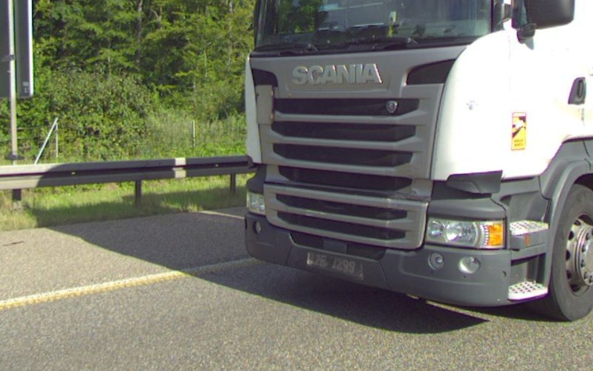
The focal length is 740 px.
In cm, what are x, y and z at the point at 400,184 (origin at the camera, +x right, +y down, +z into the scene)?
(70, -1, 527)

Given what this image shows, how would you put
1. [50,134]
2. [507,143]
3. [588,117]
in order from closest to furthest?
[507,143] < [588,117] < [50,134]

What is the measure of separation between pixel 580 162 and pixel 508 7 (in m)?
1.29

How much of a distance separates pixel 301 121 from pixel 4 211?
5632 mm

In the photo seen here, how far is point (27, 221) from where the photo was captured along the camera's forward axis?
30.2 feet

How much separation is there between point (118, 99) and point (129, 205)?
889 cm

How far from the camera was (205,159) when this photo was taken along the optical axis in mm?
11684

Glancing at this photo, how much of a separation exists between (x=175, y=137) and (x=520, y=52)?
18.7m

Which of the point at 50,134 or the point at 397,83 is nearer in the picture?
the point at 397,83

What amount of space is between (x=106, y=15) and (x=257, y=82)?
55.9 metres

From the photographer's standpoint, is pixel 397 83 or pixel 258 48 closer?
pixel 397 83

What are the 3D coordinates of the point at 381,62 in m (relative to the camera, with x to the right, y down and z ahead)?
(0.58, -0.82, 5.13)

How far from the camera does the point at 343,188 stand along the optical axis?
18.2ft

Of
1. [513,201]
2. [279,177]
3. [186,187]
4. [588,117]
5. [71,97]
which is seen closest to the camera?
[513,201]

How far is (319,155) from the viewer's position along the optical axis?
5.69 metres

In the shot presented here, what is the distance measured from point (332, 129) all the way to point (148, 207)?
5596mm

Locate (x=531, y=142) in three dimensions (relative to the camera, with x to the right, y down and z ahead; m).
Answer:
(1.53, -0.29, 5.10)

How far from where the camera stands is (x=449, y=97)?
4.92 metres

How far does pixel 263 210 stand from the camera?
246 inches

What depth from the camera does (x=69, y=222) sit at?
943cm

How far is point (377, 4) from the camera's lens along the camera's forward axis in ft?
22.9

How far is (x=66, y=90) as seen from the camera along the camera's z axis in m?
19.5

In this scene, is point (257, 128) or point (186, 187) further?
point (186, 187)
